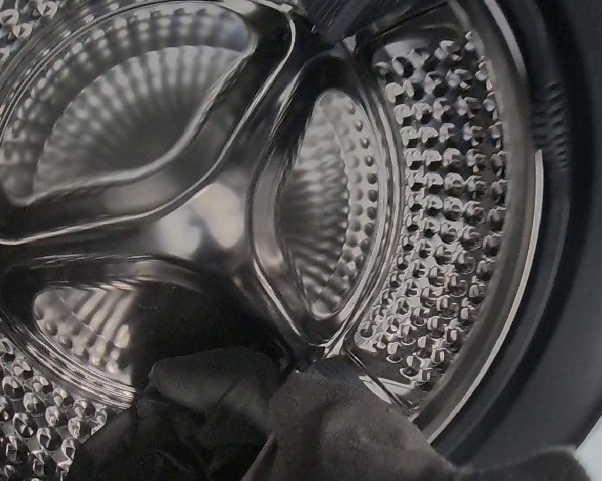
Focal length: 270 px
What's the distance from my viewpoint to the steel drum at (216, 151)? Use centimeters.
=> 23.6 cm.
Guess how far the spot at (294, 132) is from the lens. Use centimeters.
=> 28.0 cm.
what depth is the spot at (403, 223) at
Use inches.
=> 13.9 in.
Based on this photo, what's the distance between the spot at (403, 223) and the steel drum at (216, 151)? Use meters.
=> 0.250 m.
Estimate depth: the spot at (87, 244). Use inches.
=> 8.2 in.
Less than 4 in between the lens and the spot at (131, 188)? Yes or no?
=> No.
